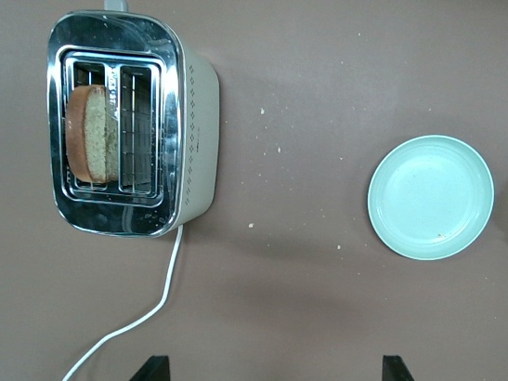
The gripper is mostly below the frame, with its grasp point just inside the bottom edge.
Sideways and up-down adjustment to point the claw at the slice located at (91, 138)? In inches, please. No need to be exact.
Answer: 8 left, 5 up
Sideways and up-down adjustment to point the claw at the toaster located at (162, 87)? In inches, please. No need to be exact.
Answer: 6 left, 8 up
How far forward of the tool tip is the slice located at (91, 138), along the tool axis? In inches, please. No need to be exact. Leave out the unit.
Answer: 9
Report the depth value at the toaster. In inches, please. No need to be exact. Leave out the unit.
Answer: 15
